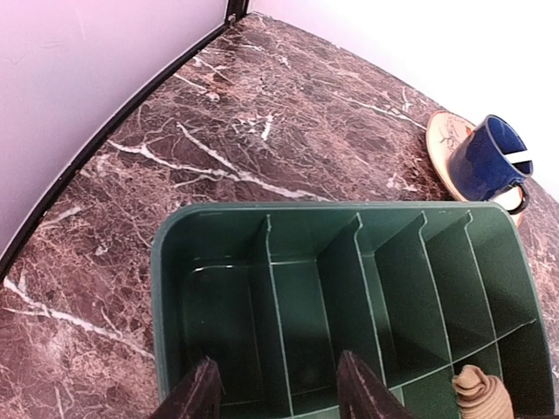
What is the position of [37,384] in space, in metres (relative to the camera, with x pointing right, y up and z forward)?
(-0.173, -0.129, 0.149)

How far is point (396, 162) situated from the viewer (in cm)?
33.6

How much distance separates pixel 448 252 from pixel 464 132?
0.27 metres

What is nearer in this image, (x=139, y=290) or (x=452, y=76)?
(x=139, y=290)

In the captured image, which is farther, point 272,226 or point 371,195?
point 371,195

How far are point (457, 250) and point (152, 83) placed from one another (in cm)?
37.5

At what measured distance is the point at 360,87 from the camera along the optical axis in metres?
0.39

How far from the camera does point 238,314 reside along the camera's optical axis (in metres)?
0.21

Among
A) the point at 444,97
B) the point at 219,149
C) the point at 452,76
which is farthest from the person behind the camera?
the point at 444,97

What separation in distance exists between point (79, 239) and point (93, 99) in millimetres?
157

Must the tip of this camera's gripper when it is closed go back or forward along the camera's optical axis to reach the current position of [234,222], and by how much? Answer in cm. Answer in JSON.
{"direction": "forward", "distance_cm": 8.3}

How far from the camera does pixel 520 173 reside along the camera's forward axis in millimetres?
249

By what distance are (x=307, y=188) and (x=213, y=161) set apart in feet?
0.30

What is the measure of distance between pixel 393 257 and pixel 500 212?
117 mm

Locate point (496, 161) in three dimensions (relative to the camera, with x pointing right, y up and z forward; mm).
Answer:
(246, 54, 262)

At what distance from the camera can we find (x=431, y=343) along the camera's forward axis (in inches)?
7.30

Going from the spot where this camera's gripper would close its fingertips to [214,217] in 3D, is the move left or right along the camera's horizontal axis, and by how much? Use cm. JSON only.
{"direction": "left", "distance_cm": 3.4}

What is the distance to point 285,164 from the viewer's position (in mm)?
292

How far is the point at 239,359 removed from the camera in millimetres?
200

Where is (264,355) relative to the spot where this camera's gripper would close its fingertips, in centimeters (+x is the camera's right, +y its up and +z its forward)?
(-0.7, -4.6, 9.6)

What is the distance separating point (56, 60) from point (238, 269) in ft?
0.79

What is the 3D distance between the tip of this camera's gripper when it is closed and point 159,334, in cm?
6.3

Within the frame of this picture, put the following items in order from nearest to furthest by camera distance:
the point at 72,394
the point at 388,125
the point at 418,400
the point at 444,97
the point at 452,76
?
the point at 72,394, the point at 418,400, the point at 388,125, the point at 452,76, the point at 444,97

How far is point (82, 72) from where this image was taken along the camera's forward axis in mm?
231

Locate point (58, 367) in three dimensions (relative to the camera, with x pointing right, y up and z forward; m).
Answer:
(-0.156, -0.115, 0.161)

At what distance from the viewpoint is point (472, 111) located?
17.17 inches

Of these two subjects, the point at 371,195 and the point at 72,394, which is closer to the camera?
the point at 72,394
